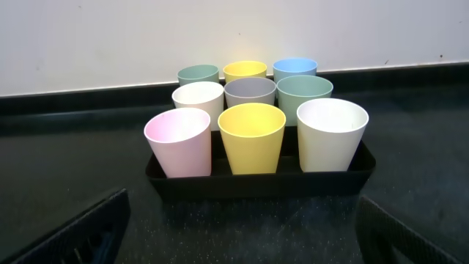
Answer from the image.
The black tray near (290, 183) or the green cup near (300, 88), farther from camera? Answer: the green cup
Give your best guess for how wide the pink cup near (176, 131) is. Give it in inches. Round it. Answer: 3 inches
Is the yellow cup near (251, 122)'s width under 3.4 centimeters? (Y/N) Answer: N
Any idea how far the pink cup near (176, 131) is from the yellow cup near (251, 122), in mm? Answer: 94 millimeters
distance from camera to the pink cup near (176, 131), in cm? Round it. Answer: 29 centimeters
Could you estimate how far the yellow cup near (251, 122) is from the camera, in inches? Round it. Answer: 12 inches
